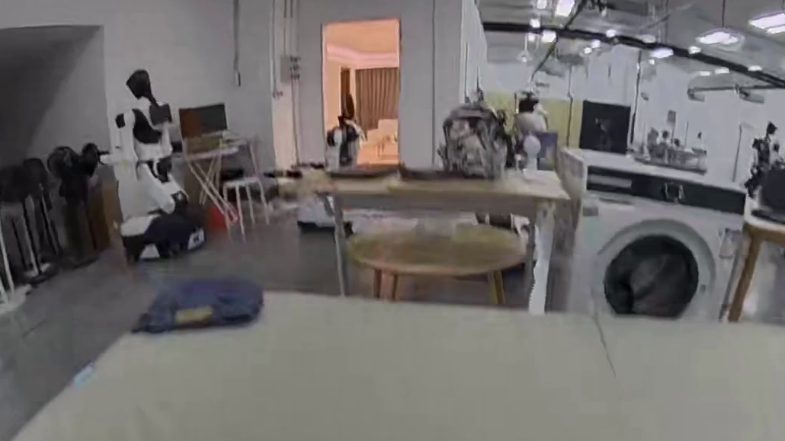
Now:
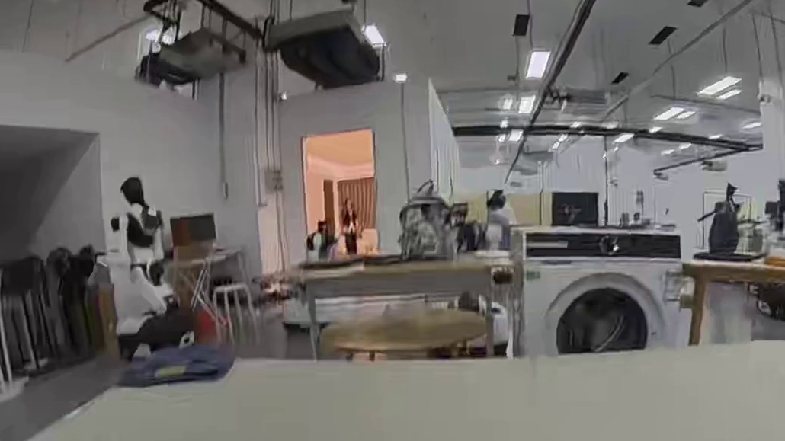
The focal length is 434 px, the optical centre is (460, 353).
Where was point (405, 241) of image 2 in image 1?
[447, 154]
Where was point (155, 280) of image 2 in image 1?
[162, 177]
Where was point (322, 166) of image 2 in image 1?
[341, 54]
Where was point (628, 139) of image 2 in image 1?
[666, 55]
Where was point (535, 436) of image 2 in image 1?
[618, 435]
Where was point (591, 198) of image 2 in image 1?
[623, 112]
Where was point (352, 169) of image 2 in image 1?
[373, 58]
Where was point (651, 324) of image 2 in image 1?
[702, 276]
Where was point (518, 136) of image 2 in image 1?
[551, 38]
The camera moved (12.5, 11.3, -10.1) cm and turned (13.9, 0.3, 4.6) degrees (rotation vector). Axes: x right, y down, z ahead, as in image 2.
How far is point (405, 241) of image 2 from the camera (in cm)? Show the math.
In image 1: (447, 154)
Lens distortion: too large to triangulate
Depth ~ 174.4 cm
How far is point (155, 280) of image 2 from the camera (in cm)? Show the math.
In image 1: (162, 177)
Lens distortion: too large to triangulate
Depth ~ 311.6 cm
